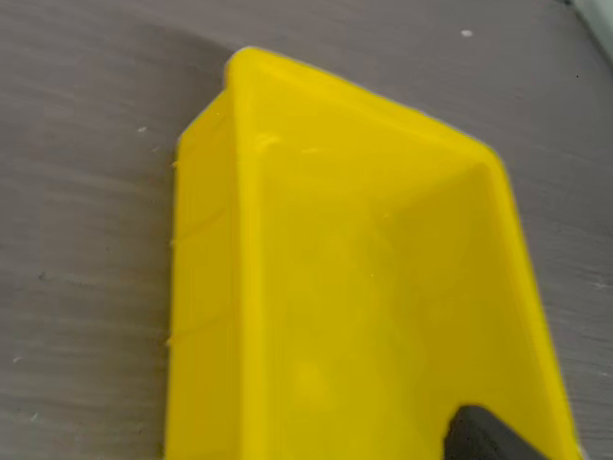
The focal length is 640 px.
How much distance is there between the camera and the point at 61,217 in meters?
0.301

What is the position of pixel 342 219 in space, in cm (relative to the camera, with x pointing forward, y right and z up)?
(42.8, 1.8, 0.9)

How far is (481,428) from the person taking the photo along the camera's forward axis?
0.105 meters

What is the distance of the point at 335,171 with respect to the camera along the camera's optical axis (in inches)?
15.85

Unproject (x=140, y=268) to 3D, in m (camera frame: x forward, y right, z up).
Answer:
(0.321, -0.084, -0.019)

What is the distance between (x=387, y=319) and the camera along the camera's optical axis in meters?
0.420

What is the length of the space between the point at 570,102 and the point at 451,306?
384 mm

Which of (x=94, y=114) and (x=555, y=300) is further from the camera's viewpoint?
(x=555, y=300)

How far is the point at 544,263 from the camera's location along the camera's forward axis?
0.560 metres

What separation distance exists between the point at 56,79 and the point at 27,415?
162 mm

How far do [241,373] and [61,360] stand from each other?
8.3cm

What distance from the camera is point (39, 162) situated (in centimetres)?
30.2

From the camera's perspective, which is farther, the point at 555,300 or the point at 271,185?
the point at 555,300

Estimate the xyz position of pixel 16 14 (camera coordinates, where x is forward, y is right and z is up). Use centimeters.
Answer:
(32.2, -16.0, 11.1)

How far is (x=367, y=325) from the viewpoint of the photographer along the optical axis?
0.408 meters

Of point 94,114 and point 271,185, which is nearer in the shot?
point 94,114

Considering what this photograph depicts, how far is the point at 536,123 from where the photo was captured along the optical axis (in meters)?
0.654

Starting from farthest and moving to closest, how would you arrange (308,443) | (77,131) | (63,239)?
(308,443), (77,131), (63,239)

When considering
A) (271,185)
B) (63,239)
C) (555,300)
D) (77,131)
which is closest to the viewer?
(63,239)

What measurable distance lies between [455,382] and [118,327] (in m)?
0.191

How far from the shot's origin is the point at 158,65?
379 mm

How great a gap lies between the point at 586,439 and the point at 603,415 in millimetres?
30

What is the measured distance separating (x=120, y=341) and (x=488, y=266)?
0.206m
